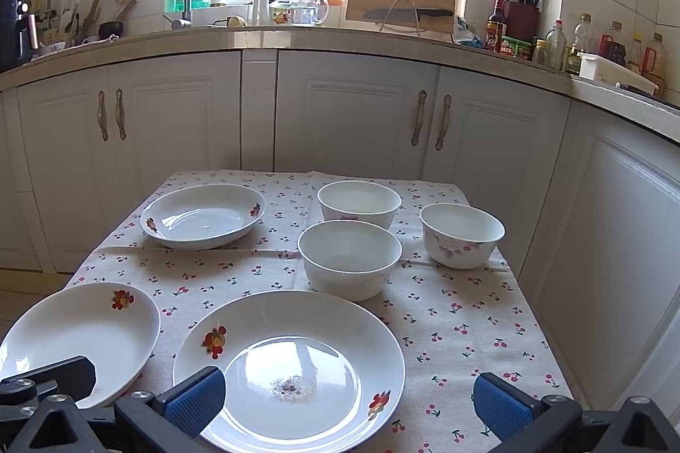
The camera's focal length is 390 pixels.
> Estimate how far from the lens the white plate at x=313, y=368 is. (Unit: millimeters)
321 mm
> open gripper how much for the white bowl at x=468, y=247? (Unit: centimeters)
9 cm
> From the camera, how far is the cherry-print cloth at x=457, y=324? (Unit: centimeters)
39 cm
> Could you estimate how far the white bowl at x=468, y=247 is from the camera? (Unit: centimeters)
43 cm
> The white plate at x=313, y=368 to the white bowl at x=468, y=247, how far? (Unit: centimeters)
23 cm
